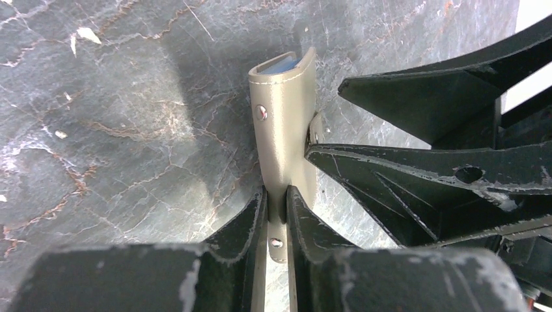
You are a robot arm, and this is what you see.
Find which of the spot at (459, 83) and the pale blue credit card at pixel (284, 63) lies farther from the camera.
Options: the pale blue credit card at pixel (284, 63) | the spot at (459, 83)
the spot at (459, 83)
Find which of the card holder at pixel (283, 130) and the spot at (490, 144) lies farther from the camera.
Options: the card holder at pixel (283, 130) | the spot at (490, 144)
the spot at (490, 144)
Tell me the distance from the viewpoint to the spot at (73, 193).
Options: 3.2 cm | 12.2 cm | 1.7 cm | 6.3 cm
12.2 cm
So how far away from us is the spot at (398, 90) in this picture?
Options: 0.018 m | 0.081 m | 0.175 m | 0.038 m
0.175 m
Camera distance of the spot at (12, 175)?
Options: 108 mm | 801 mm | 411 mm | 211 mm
108 mm
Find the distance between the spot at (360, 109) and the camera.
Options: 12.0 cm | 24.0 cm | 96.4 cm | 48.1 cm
24.0 cm
